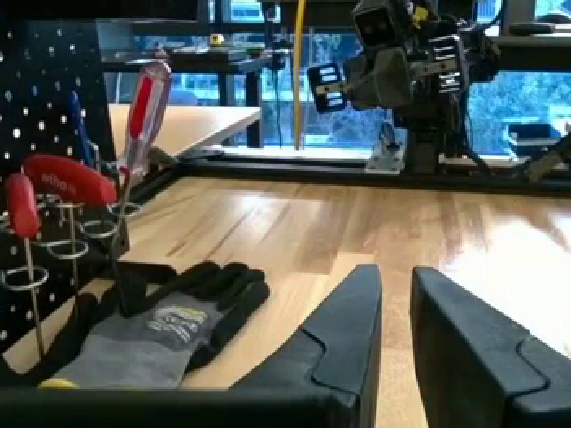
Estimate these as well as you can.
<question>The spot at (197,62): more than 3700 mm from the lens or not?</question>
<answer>no</answer>
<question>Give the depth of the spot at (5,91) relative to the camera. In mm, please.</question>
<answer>361</answer>
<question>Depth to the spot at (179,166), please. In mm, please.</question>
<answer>838</answer>
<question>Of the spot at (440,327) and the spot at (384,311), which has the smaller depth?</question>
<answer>spot at (440,327)</answer>
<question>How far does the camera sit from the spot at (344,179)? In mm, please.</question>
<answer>780</answer>
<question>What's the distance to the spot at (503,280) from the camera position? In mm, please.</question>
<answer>491</answer>
